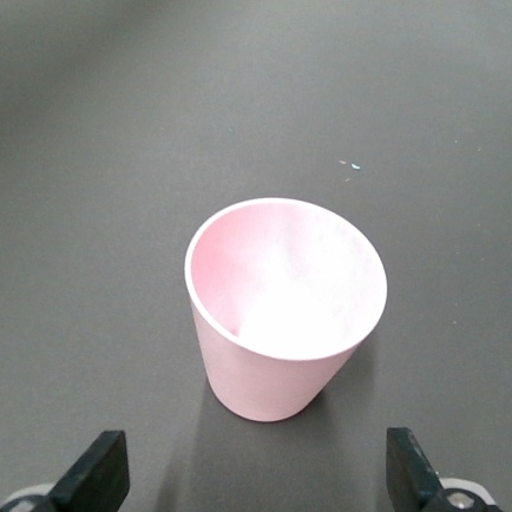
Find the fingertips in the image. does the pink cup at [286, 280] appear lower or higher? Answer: The pink cup at [286, 280] is higher in the image.
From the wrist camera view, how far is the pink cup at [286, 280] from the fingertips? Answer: About 8.6 centimeters from the pink cup at [286, 280].
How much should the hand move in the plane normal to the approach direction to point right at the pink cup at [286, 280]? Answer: It's 0.9 centimeters right and 6.1 centimeters up in the gripper's frame.
